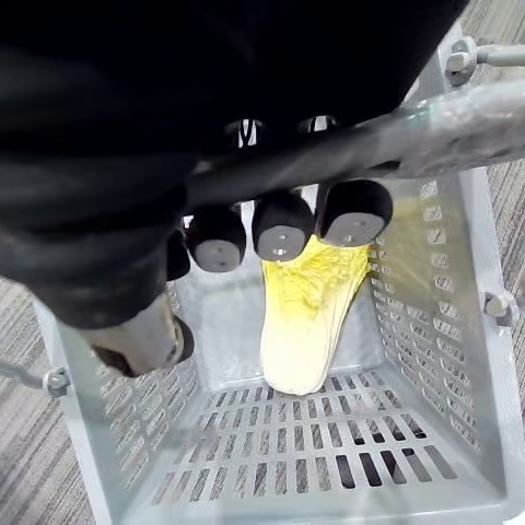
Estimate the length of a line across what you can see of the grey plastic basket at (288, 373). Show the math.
Real size ~ 24.7 cm
Opposite edges: (63, 407), (510, 341)
Size in the image = sqrt((510 - 63)**2 + (407 - 341)**2) = 452 px
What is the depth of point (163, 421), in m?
0.287
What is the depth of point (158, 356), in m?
0.089
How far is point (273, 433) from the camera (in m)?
0.275
